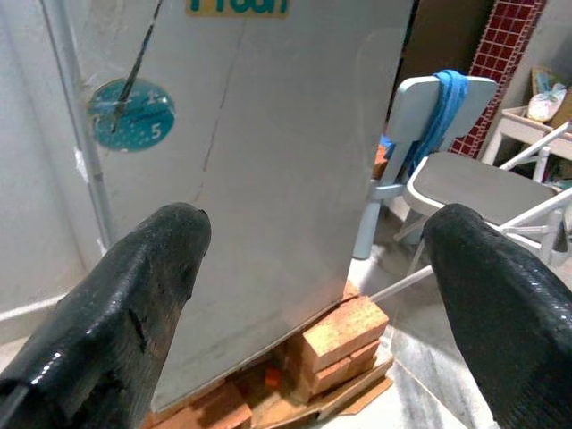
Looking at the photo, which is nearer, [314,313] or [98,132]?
[98,132]

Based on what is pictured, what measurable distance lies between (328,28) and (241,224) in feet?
0.87

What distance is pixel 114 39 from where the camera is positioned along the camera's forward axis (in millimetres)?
283

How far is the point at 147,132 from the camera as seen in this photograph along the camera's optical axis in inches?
13.21

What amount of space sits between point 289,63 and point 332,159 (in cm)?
18.1

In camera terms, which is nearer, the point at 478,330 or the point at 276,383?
the point at 478,330

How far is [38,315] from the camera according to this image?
904 millimetres

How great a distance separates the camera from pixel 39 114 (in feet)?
2.07

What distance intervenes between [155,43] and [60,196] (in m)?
0.65

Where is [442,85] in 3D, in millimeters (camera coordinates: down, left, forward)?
(-340, -421, 961)

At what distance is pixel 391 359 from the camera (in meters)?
0.88

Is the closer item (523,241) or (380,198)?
(523,241)

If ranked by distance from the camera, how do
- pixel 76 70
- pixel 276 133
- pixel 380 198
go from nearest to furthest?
1. pixel 76 70
2. pixel 276 133
3. pixel 380 198

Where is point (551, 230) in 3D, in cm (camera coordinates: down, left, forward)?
(4.0, -56.2, 75.4)

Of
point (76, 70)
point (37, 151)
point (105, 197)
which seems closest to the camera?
point (76, 70)

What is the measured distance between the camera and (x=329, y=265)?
727 millimetres

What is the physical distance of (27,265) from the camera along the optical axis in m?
0.83

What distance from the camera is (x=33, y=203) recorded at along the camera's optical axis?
77.9 centimetres

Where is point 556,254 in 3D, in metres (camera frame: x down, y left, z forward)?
(0.093, -0.584, 0.771)

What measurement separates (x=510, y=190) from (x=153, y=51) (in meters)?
0.97

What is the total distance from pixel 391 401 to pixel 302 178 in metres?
0.66

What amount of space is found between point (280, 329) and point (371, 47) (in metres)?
0.53

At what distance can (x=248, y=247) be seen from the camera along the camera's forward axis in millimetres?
518
